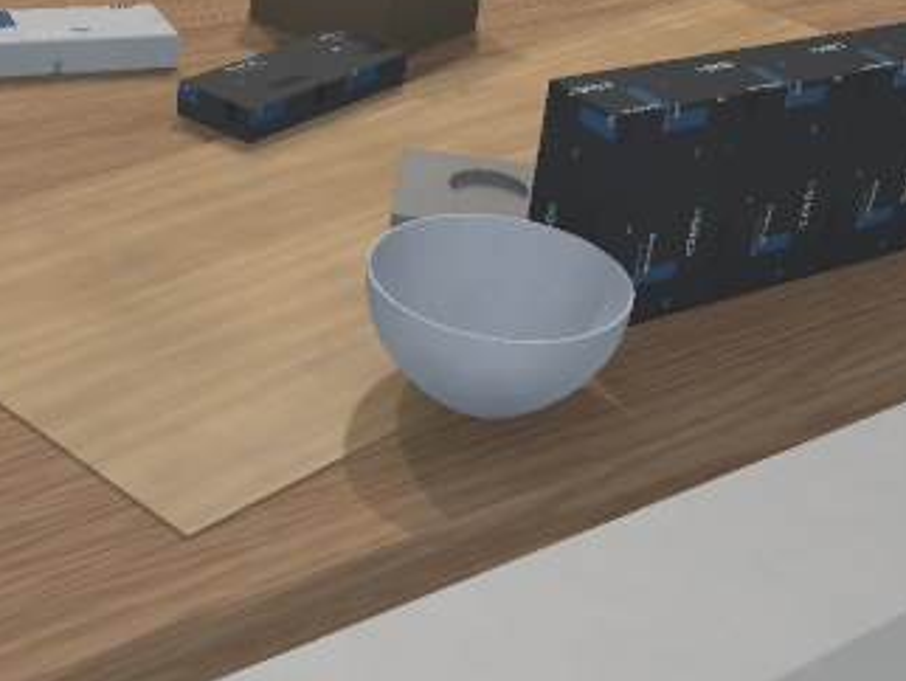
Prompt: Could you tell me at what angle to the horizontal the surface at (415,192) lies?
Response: 0°

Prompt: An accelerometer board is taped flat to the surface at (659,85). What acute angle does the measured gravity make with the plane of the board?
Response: 90°

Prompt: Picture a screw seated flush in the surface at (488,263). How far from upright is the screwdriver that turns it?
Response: 70°

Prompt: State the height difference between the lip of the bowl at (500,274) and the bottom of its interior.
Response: 4.2cm

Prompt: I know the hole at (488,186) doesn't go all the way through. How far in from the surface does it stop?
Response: 0.6cm

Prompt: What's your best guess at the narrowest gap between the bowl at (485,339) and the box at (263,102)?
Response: 17.7cm

